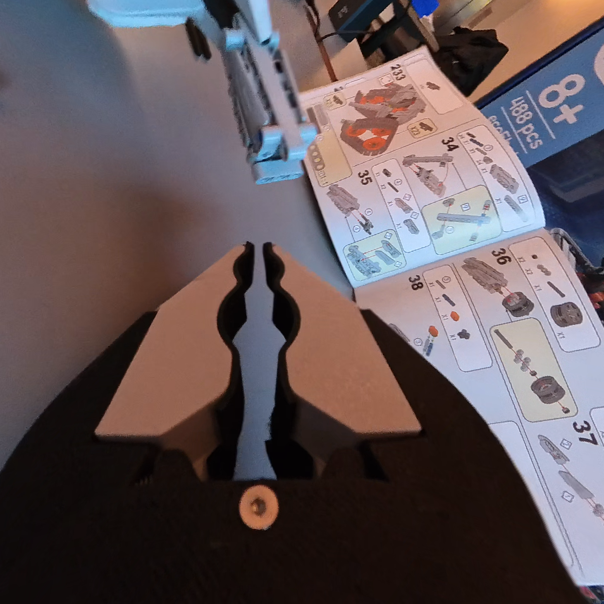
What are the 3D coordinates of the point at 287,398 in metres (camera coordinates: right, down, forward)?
(-0.004, 0.021, 0.074)

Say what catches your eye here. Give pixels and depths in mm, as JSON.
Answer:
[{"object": "open instruction booklet", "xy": [447, 265], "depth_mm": 238}, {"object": "blue kit box", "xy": [576, 84], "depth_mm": 216}, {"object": "long grey assembly", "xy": [269, 119], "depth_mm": 127}]

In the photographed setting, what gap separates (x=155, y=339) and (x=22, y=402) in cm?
5.0

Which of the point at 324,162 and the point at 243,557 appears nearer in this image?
the point at 243,557

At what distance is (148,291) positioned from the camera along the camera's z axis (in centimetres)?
13.3

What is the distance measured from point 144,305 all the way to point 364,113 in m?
0.23

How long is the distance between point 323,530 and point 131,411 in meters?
0.04

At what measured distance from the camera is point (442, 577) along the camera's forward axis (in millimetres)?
49

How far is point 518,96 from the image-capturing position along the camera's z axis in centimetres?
23.6

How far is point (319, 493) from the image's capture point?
0.06 metres

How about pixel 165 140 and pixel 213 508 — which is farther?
pixel 165 140

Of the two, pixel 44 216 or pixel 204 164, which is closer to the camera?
pixel 44 216

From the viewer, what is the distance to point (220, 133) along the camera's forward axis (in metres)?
0.20

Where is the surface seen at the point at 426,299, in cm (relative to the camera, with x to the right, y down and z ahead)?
(8.0, -0.3, 23.4)

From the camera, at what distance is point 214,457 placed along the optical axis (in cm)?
13.4

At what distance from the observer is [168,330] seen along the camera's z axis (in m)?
0.09

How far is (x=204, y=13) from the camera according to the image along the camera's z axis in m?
0.14

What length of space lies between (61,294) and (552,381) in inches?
9.77
